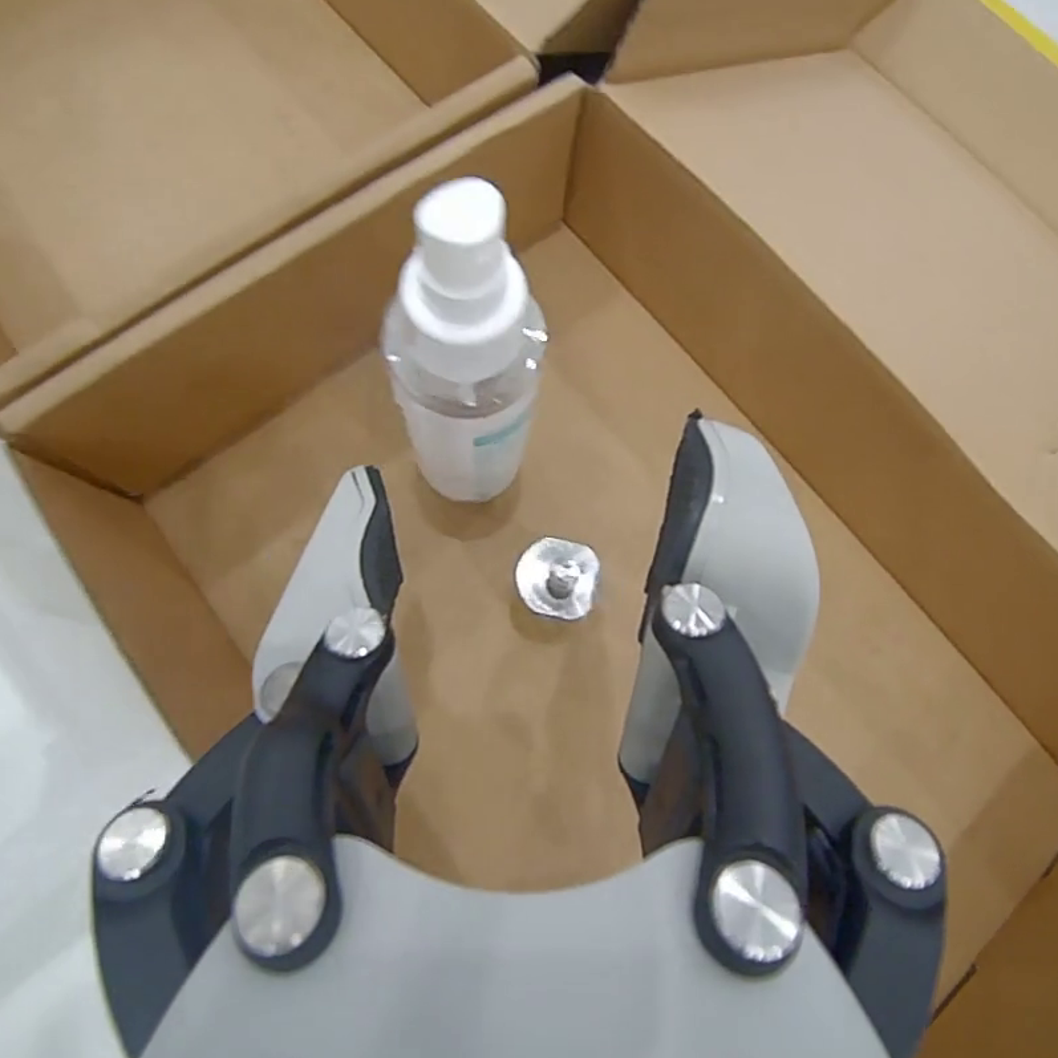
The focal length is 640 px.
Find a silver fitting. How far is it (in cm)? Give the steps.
Position in the image: (558, 576)
Opposite edges: (514, 570), (596, 587)
Apparent span = sqrt((596 - 514)^2 + (587 - 570)^2) = 84 px
Actual span ≈ 2.5 cm
Distance = focal length * actual span / apparent span = 640 * 2.5 / 84 = 19.0 cm
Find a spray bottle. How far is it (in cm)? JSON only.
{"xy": [466, 367], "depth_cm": 14.0}
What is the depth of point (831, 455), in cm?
23.0
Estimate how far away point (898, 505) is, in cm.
21.7
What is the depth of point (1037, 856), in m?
0.213
